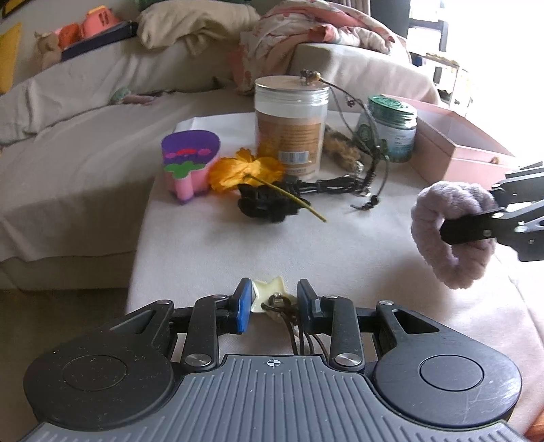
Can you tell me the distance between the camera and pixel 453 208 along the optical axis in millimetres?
141

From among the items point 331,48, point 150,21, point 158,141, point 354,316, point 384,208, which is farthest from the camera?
point 150,21

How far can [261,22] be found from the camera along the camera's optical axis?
576 mm

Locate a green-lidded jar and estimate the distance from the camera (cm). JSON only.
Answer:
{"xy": [389, 128], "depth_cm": 26.6}

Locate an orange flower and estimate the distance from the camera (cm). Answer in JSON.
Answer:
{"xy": [245, 168], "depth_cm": 24.7}

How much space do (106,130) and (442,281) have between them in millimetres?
790

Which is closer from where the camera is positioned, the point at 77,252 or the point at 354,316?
the point at 354,316

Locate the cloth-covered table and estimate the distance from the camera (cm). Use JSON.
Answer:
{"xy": [238, 255], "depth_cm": 19.5}

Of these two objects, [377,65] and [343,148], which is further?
[377,65]

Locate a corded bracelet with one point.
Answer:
(371, 167)

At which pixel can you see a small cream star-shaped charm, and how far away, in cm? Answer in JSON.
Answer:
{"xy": [269, 292], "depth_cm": 15.3}

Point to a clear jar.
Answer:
(291, 126)

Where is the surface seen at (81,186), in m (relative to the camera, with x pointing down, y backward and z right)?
(-0.080, -0.421, -0.405)

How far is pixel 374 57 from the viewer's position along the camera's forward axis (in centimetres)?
38.7

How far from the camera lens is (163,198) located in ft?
0.803

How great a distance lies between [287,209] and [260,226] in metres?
0.028

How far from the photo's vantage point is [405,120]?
10.21 inches

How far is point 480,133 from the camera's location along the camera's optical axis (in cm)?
33.6

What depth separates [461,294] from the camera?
0.544 ft

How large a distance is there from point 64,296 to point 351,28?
1222 millimetres

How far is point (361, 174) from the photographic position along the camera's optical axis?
29.2cm

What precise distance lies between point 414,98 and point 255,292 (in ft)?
1.692

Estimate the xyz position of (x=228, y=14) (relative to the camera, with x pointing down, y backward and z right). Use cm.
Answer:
(-75.1, -67.2, -16.2)
